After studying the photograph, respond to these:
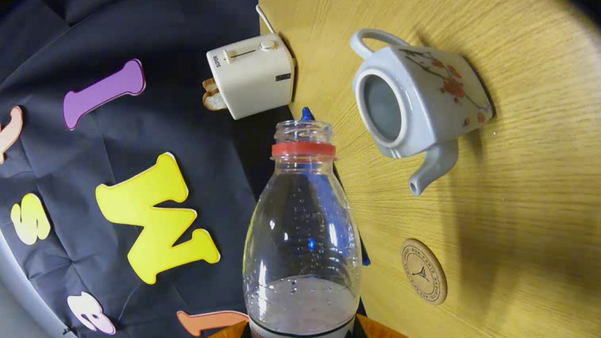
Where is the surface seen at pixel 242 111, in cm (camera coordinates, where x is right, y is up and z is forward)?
(-12.3, 14.5, 52.9)

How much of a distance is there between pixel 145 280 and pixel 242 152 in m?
0.512

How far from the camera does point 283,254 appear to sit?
0.095 m

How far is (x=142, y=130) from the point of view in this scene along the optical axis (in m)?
0.607

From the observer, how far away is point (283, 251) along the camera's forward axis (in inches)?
3.76

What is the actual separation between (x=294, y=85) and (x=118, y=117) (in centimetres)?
52.3

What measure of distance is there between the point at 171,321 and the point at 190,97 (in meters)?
0.779

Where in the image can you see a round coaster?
(424,271)

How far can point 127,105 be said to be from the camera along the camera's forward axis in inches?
23.98

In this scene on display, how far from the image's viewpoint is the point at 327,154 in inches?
4.33

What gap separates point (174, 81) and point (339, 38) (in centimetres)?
55.3

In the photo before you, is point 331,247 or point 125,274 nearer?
point 331,247

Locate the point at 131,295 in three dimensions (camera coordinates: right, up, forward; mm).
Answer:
(-558, -427, 587)

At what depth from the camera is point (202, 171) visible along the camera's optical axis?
1.998ft

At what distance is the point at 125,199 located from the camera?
0.588 metres

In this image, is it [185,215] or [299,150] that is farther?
[185,215]

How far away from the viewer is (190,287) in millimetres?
600

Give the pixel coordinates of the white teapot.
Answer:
(420,104)

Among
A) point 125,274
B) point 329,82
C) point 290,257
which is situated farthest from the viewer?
point 125,274

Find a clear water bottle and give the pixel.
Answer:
[302, 243]
